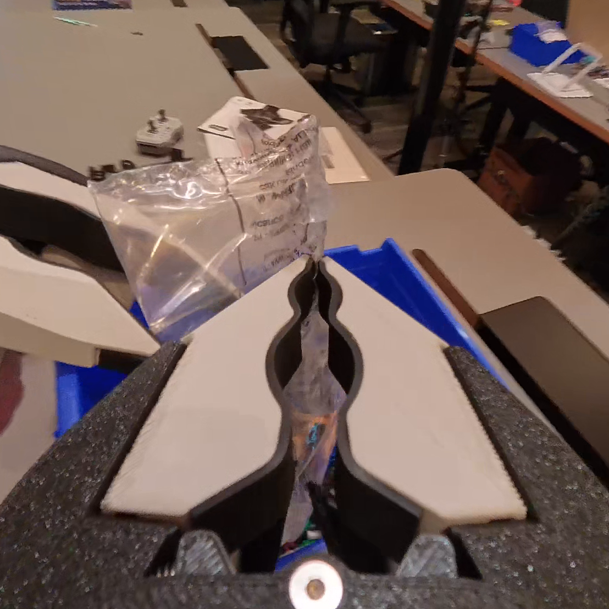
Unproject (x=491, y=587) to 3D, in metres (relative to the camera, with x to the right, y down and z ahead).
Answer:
(0.022, 0.033, 0.051)

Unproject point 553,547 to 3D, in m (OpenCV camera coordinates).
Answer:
(0.034, 0.033, 0.058)

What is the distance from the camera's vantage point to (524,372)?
439 mm

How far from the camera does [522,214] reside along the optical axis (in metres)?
2.224

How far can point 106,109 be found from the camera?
3.131 ft

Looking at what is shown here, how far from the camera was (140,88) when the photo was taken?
1033 millimetres

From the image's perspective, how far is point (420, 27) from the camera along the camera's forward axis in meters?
2.403

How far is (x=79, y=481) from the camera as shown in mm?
68

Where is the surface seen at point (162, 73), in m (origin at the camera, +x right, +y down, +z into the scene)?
(-0.346, -0.570, 1.099)

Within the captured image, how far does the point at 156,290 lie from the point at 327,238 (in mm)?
441

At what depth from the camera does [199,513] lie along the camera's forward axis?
0.209 feet

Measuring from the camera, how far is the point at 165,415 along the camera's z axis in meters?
0.079

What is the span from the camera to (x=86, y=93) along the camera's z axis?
99.4 cm
